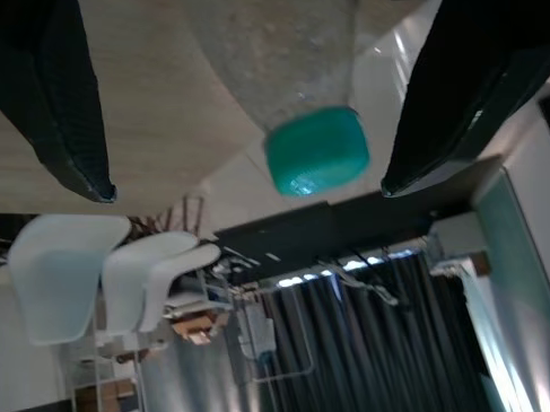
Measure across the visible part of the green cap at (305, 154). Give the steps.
Physical size ≈ 2.3 cm
Opposite edges: (269, 166), (364, 136)
Apparent size = √((364 − 269)² + (166 − 136)²) = 100 px
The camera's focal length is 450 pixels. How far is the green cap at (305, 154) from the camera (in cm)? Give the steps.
Distance = focal length × physical size ÷ apparent size = 450 × 2.3 ÷ 100 = 10.3 cm
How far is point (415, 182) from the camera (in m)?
0.105
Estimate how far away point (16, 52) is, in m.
0.064
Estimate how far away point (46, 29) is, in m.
0.067
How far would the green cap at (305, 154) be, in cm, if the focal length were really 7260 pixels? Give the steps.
Distance = focal length × physical size ÷ apparent size = 7260 × 2.3 ÷ 100 = 167.0 cm
